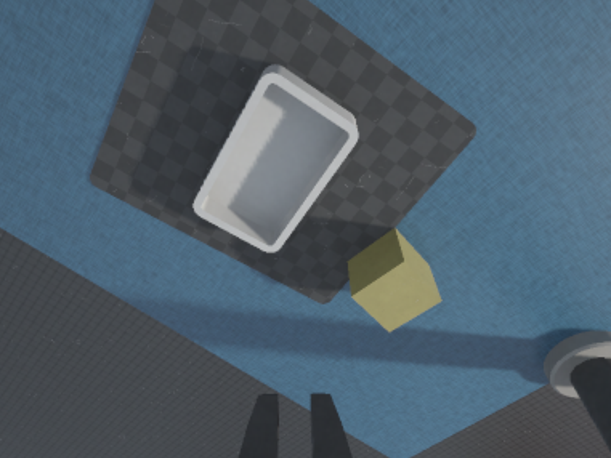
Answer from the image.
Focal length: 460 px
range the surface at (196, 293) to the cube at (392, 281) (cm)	21.2
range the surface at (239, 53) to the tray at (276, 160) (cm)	8.7
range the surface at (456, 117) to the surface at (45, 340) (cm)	158.2
